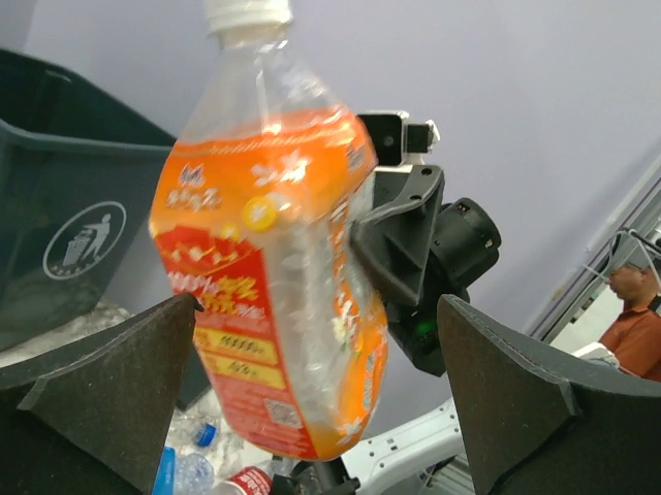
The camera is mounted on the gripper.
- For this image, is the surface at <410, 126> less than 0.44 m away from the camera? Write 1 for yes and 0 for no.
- 1
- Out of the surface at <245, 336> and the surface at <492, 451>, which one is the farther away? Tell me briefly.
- That would be the surface at <245, 336>.
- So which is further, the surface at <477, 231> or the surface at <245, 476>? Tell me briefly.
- The surface at <245, 476> is further away.
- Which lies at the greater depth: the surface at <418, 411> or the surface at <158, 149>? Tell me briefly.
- The surface at <418, 411> is farther.
